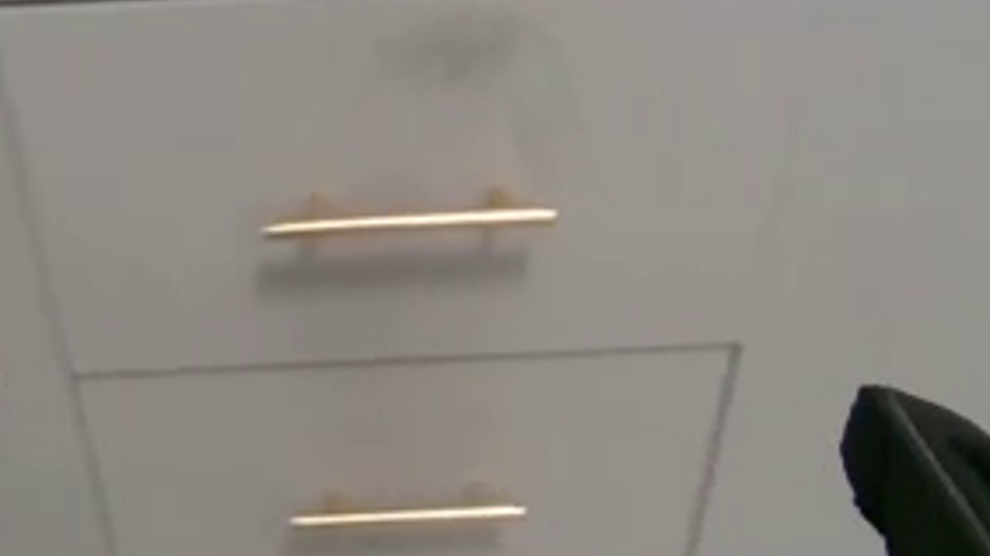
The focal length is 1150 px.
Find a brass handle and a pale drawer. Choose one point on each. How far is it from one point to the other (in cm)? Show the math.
Brass handle: pixel (498, 215), depth ≈ 61.7 cm
Pale drawer: pixel (592, 96), depth ≈ 58.2 cm
Gap across the image ≈ 6.9 cm
Depth gap = 61.7 − 58.2 = 3.5 cm
Distance = √(gap across the image² + depth gap²) = √(6.9² + 3.5²) = 7.7 cm
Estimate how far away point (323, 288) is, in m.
0.654
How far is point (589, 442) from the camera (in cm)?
75.2
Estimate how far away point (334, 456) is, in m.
0.747
